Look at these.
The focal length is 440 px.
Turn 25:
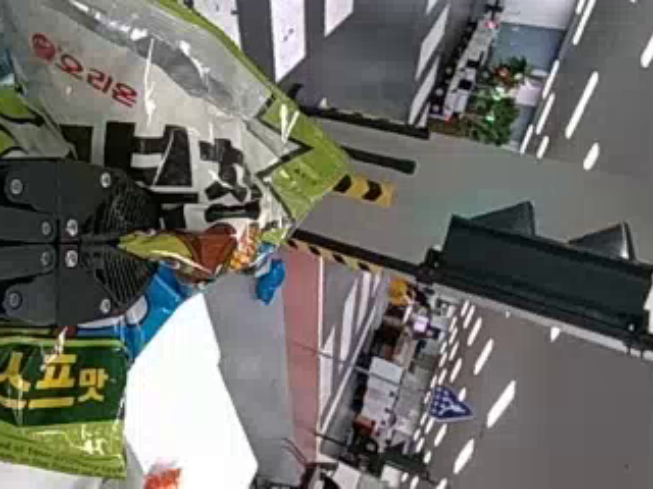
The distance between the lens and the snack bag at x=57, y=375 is 0.24 m.
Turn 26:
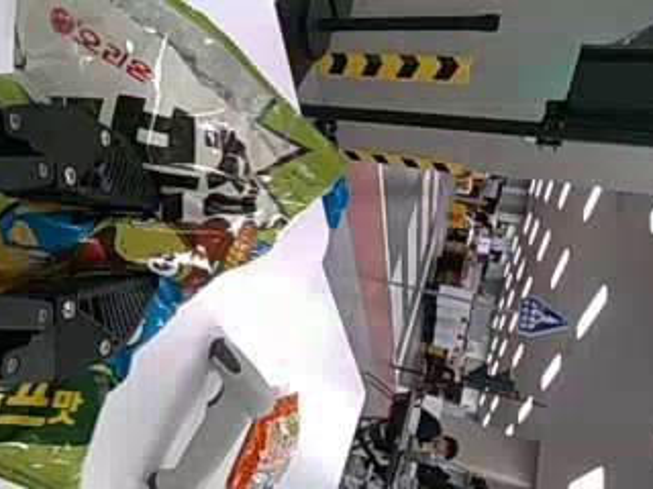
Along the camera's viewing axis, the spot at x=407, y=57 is 2.27 m out.
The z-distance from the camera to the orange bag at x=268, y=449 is 0.60 m.
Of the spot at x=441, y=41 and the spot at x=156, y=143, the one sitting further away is the spot at x=441, y=41.
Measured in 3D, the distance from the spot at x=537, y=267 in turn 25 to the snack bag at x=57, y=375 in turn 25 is 1.89 m.
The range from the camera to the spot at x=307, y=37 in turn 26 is 2.16 m.
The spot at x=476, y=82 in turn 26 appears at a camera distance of 2.27 m.
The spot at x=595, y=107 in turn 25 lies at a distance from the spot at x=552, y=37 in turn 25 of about 3.90 m.
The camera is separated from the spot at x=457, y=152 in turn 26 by 2.54 m.
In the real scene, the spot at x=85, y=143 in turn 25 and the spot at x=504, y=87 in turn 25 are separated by 11.11 m, point to point.
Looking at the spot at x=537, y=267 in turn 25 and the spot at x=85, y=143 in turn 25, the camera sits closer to the spot at x=85, y=143 in turn 25.
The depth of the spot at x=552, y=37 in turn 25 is 10.28 m.
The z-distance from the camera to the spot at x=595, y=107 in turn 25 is 7.37 m.
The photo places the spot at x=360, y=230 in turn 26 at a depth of 3.95 m.
